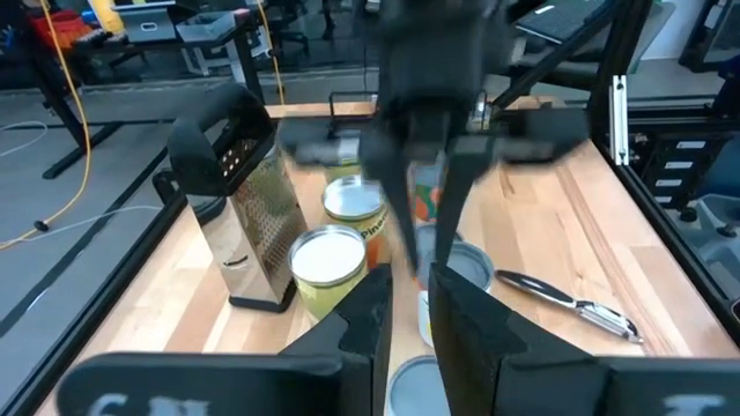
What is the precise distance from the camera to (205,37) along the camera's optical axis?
174.0 centimetres

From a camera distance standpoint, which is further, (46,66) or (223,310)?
(46,66)

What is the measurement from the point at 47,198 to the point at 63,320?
3.648 ft

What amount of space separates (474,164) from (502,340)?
0.170 metres

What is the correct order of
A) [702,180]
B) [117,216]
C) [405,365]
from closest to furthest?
[405,365]
[702,180]
[117,216]

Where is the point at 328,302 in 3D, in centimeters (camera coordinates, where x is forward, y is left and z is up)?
(31.5, 3.7, -7.6)

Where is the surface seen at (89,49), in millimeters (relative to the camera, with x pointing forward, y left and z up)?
(1810, 1386, 796)

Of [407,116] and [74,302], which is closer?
[407,116]

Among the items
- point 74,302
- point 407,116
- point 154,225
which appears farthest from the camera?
point 74,302

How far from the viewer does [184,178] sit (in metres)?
0.344

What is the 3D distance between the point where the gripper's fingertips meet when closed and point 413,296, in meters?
0.305

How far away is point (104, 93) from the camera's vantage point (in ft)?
11.366

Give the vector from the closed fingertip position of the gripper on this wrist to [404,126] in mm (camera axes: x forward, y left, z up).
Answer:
(115, -8, 70)

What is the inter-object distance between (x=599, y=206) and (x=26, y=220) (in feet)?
8.973

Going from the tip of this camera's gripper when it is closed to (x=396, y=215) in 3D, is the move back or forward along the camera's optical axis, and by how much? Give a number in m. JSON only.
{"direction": "forward", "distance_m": 0.123}

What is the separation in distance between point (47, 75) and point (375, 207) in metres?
2.738

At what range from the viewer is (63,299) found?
1.601 meters

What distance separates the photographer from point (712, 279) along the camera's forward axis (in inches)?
17.16

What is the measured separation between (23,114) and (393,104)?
4301 millimetres

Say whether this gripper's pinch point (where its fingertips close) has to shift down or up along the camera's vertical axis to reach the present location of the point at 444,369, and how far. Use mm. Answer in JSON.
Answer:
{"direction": "down", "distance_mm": 18}

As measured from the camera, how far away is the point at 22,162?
2.593 m

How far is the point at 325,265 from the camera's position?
1.042 feet

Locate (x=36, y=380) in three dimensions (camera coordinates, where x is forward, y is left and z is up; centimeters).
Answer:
(39.1, 35.5, -17.8)

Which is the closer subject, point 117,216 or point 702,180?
point 702,180

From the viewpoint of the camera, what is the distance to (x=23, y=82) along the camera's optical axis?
342.5cm

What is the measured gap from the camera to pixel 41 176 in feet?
7.942

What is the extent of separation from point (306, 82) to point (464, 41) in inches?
128.83
